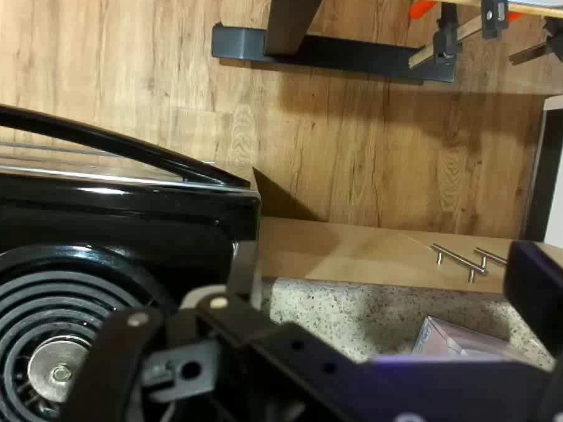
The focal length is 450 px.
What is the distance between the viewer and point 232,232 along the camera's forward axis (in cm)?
42.0

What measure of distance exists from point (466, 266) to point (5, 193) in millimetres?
666

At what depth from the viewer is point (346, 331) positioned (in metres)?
0.485

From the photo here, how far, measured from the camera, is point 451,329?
464mm

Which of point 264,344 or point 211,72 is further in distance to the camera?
point 211,72

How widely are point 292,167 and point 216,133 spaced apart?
0.753 ft

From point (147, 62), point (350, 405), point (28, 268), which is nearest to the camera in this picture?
point (350, 405)

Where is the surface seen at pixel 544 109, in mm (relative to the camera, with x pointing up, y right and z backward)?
(307, 798, -1348)

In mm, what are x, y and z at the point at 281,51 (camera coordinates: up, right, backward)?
(398, 0, -1138)

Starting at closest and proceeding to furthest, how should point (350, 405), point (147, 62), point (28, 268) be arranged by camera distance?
1. point (350, 405)
2. point (28, 268)
3. point (147, 62)

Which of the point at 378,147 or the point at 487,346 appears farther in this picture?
the point at 378,147

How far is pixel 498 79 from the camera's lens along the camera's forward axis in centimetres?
132.8

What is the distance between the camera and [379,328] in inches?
19.25

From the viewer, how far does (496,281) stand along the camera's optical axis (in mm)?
684

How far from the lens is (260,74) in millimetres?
1260

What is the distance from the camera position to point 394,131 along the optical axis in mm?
1317

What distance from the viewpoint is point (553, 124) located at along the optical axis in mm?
1334

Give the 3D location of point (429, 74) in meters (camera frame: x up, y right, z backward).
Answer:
(0.370, 0.400, -1.215)

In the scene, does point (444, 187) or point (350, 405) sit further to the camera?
point (444, 187)

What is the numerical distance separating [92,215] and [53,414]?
0.178 meters

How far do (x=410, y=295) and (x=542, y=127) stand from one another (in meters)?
1.131

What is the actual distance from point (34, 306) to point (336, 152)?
1008 millimetres

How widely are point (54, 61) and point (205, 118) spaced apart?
1.215 ft
